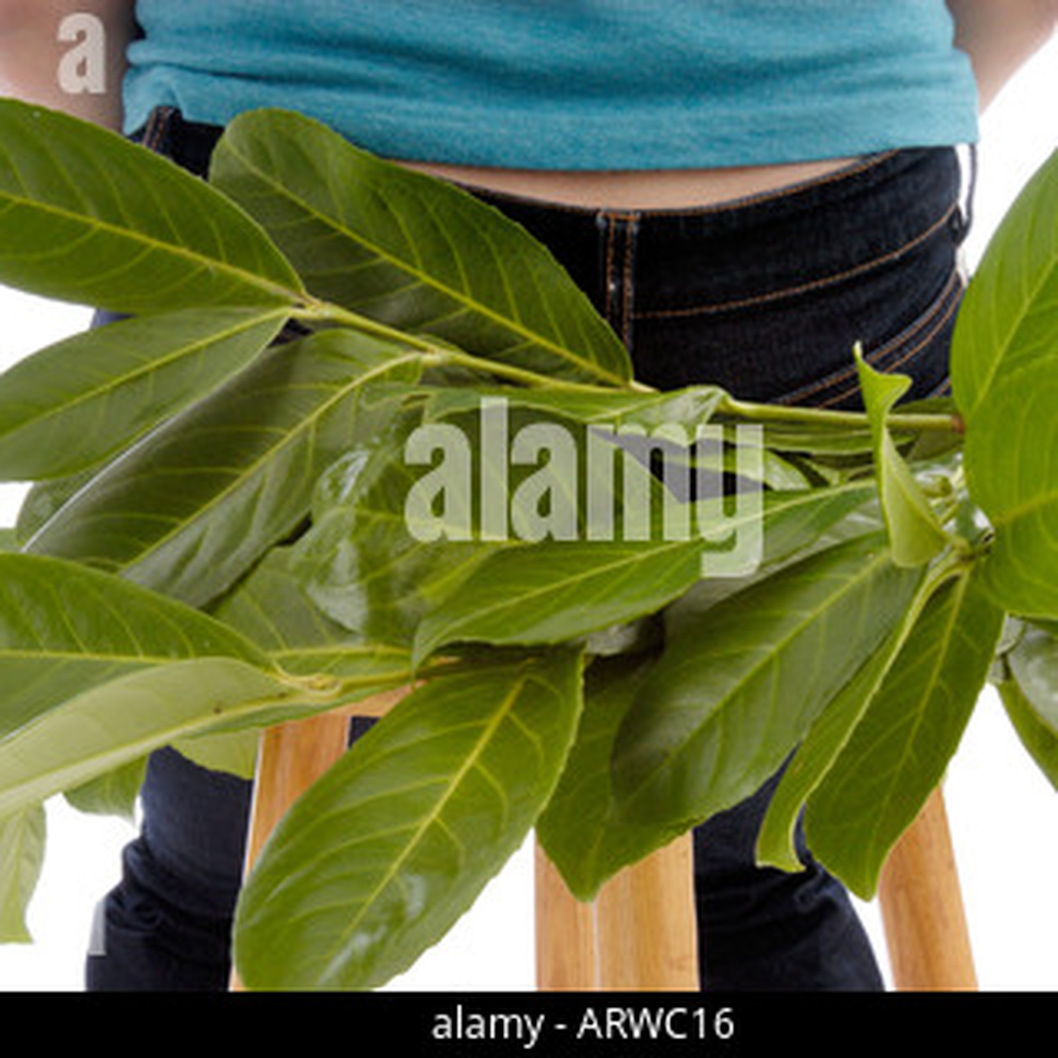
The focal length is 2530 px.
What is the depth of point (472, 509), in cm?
72.9
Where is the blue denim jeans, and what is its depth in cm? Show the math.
Position in the image: (678, 333)
Opposite edges: (213, 990), (917, 154)
Size in the image = √((917 − 213)² + (990 − 154)²) = 1093 px
Actual size ≈ 49.2 cm
Distance from the camera = focal length × actual size ÷ size in the image = 2530 × 49.2 ÷ 1093 = 113.9 cm
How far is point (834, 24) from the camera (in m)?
1.119
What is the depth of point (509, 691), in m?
0.723
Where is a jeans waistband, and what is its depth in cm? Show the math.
Position in the image: (721, 233)
Opposite edges: (144, 140), (960, 240)
Size in the image = √((960 − 144)² + (240 − 140)²) = 822 px
Actual size ≈ 35.8 cm
Distance from the camera = focal length × actual size ÷ size in the image = 2530 × 35.8 ÷ 822 = 110.2 cm
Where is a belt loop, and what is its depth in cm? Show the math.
Position in the image: (618, 270)
Opposite edges: (615, 210), (628, 349)
Size in the image = √((628 − 615)² + (349 − 210)²) = 140 px
Actual size ≈ 5.9 cm
Distance from the camera = focal length × actual size ÷ size in the image = 2530 × 5.9 ÷ 140 = 106.6 cm
